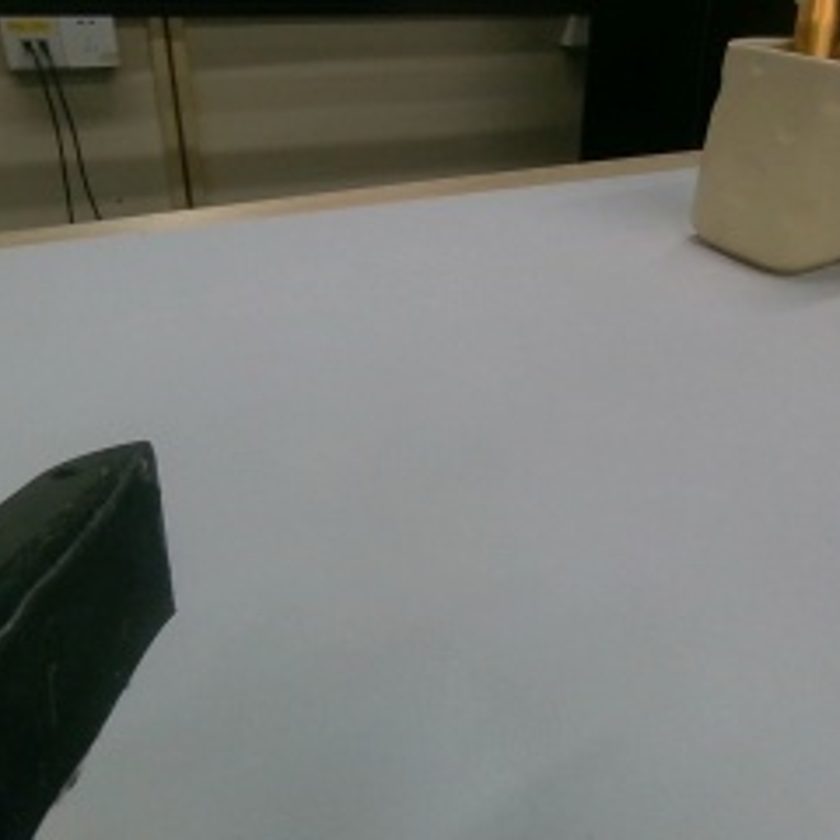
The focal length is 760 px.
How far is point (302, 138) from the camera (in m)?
1.556
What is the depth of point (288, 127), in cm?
153.0
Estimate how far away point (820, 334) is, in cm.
35.4
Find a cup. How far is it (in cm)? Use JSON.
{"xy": [806, 148], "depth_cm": 37.3}
